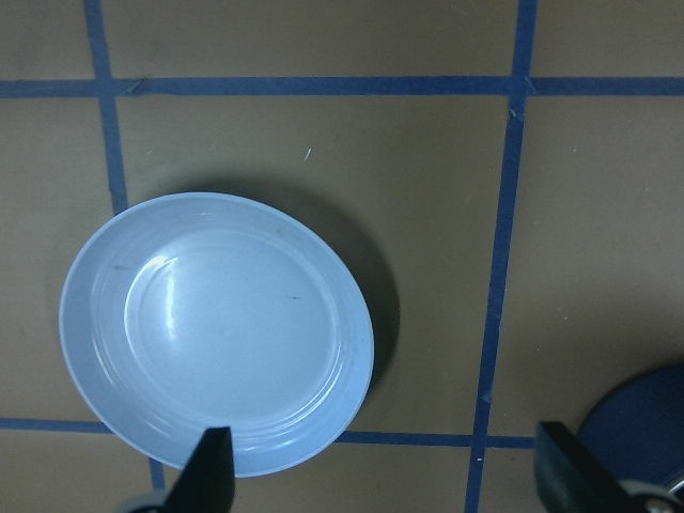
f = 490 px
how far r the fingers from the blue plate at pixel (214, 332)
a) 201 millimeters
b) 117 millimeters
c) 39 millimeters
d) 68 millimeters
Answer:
a
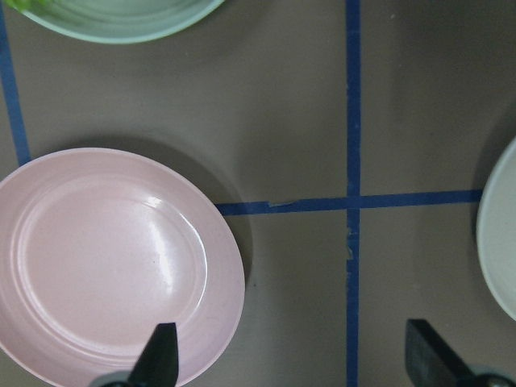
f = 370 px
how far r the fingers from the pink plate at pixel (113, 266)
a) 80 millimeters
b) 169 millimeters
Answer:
b
